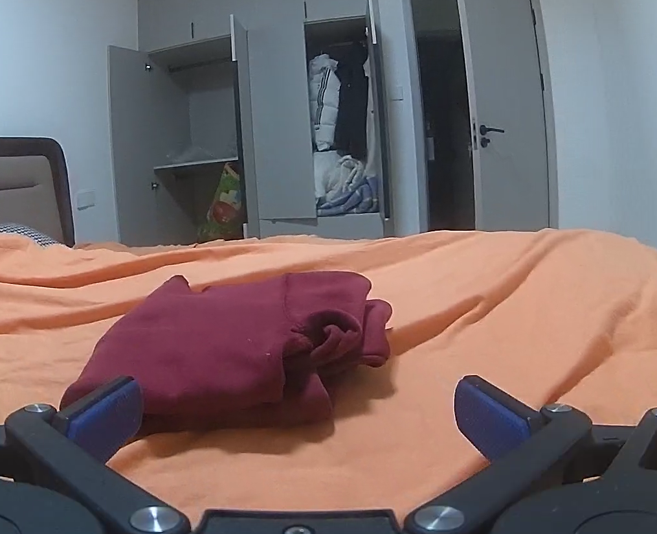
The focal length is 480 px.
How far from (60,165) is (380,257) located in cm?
199.6

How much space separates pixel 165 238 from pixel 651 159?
3.14 meters

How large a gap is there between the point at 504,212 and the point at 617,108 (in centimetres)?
97.2

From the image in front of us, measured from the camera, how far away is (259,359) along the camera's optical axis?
31.5 centimetres

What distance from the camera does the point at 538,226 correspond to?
279.2cm

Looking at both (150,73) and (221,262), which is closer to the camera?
(221,262)

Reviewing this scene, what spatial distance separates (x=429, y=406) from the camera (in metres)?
0.34

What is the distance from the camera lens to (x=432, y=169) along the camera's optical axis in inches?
127.13

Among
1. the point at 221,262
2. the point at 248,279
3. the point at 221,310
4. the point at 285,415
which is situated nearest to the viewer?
the point at 285,415

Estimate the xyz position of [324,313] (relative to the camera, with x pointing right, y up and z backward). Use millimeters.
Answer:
(-3, -35, -361)

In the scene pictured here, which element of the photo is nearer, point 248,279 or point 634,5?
point 248,279

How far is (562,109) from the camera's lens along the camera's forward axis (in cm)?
265.1

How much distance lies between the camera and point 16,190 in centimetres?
184.4

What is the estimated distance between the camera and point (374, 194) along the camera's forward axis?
2.97 metres

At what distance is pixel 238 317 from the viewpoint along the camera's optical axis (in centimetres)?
41.5

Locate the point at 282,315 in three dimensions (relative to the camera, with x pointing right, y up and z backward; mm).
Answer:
(-40, -42, -416)

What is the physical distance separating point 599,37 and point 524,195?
115.5cm
